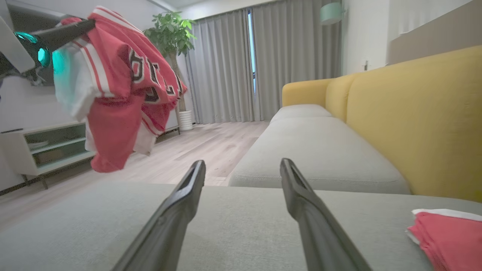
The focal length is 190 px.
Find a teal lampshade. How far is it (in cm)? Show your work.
Position in the image: (331, 11)
Edge pixels: (320, 15), (342, 12)
Apparent size = √((342 − 320)² + (15 − 12)²) = 22 px
Actual size ≈ 30.2 cm
Depth = focal length × actual size ÷ apparent size = 190 × 30.2 ÷ 22 = 260.8 cm
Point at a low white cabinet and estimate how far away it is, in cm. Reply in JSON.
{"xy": [41, 147], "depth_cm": 159.2}
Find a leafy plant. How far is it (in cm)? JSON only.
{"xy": [171, 31], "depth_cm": 293.5}
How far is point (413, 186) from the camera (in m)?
0.54
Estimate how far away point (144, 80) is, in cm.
25.0
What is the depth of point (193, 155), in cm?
205.5
